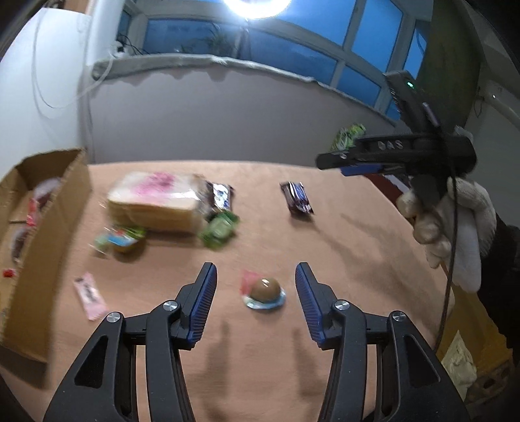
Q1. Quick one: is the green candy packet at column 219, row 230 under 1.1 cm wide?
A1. nope

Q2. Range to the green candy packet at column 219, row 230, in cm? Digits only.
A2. 21.4

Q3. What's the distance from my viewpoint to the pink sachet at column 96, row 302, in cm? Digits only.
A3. 12.1

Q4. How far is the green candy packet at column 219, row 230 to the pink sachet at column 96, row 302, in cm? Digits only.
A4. 15.0

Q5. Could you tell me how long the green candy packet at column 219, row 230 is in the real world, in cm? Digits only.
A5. 4.8

